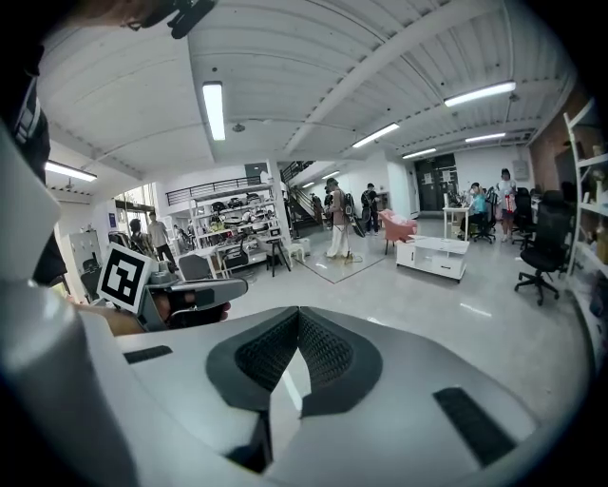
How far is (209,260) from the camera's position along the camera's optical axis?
6.734ft

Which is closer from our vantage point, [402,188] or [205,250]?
[205,250]

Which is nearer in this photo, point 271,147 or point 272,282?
point 272,282

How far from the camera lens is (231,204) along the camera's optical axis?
9.729ft

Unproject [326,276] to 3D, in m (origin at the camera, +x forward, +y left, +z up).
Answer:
(2.329, -0.424, -0.629)

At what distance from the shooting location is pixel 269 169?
356.6cm

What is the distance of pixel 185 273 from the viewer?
1.832m

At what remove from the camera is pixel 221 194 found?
2926mm

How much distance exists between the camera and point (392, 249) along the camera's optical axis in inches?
111.10

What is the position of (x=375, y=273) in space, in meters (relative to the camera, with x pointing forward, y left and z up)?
(2.069, -1.172, -0.546)

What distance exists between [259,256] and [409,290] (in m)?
3.149

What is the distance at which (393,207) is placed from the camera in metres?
4.542

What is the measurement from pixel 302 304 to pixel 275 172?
330.3 cm

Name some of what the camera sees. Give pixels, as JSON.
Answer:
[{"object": "white low cabinet", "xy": [432, 256]}]

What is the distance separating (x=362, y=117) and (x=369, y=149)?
2.274 meters

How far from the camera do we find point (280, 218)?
3729 millimetres

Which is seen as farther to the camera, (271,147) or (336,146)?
(336,146)

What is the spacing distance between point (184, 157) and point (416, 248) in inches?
185.57
